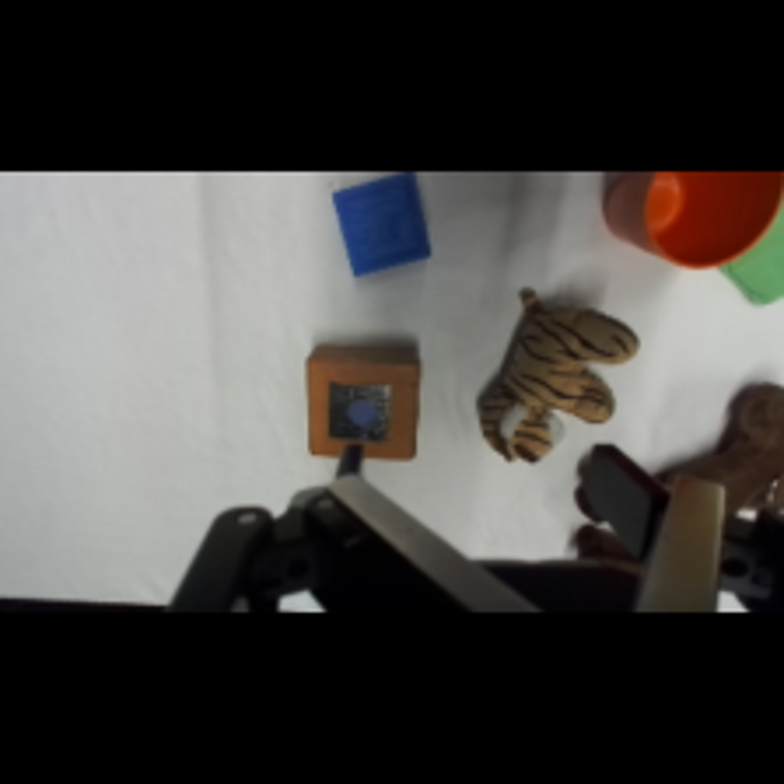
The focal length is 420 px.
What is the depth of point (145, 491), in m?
0.409
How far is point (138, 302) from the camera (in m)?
0.347
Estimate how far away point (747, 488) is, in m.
0.359
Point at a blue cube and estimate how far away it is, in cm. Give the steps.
Pixel: (383, 222)
Edges: (343, 234), (421, 215)
Span in pixels = √((421 − 343)² + (234 − 215)²) = 80 px
Real span ≈ 5.2 cm
Distance from the camera = focal length × real span ÷ span in pixels = 420 × 5.2 ÷ 80 = 27.3 cm
